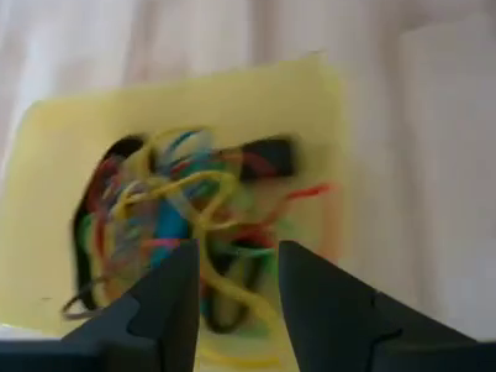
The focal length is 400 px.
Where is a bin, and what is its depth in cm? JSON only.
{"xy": [52, 158], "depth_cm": 25.2}
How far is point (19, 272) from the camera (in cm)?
22.8
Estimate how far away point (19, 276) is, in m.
0.228
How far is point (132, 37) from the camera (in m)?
0.312
